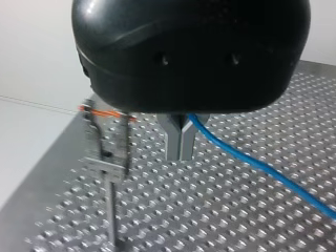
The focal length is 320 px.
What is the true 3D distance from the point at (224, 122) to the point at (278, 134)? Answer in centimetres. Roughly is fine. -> around 8 centimetres
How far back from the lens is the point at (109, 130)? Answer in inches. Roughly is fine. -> around 18 inches
